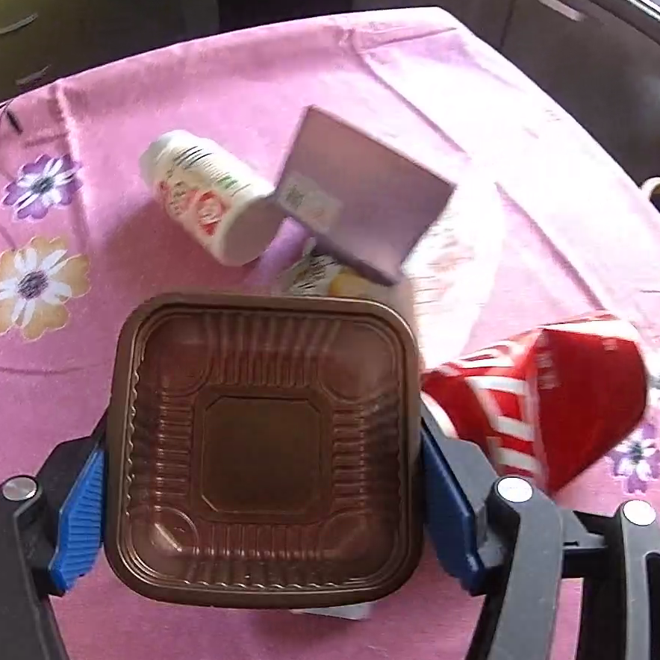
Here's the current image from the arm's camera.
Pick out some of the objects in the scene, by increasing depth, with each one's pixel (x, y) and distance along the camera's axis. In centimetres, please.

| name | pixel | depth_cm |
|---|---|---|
| red paper cup | [546, 404] | 15.1 |
| white plastic bottle | [230, 210] | 21.6 |

